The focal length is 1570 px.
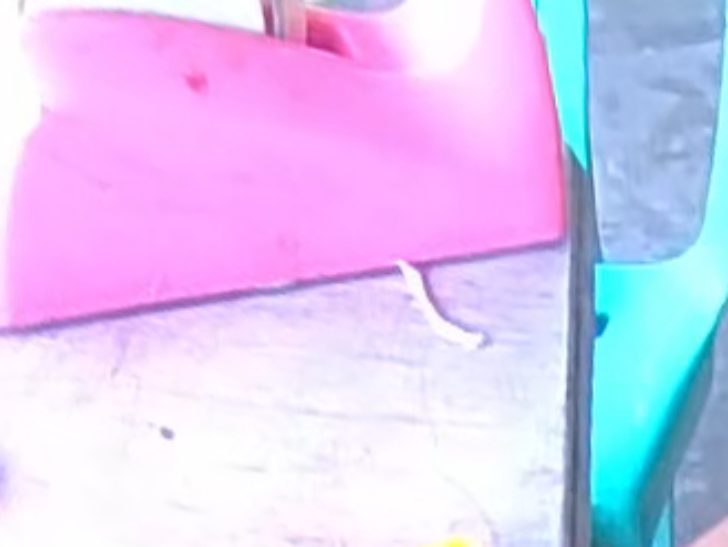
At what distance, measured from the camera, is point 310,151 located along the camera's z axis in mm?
466

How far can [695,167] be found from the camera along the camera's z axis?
206.1 cm

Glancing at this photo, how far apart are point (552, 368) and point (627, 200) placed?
4.987 feet

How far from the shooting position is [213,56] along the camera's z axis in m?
0.45

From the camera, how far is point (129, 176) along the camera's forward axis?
456 mm

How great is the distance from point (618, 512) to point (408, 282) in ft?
1.51

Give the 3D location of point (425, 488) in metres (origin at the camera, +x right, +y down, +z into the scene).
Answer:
(0.016, 0.055, 0.399)

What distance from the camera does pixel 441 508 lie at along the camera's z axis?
39.4 cm

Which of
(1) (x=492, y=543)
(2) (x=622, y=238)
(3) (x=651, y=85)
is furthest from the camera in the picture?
(3) (x=651, y=85)

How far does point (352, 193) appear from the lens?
18.78 inches

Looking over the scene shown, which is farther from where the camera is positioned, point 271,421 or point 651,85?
point 651,85

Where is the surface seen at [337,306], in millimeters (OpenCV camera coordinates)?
(-8, 10, 479)

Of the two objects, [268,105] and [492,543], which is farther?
[268,105]

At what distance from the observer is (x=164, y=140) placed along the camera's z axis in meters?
0.45

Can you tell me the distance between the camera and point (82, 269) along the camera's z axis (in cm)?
46.8

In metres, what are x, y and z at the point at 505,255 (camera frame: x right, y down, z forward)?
(0.044, -0.006, 0.492)

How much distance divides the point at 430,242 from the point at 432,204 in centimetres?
1.2

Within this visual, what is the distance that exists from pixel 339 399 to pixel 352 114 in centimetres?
8.7

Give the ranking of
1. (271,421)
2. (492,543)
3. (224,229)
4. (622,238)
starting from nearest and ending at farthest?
(492,543) < (271,421) < (224,229) < (622,238)

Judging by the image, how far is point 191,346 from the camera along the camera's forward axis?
47.1cm

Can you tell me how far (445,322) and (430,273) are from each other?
2.5 cm

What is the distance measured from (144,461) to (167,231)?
7.7 centimetres

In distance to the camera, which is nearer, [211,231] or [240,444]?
[240,444]
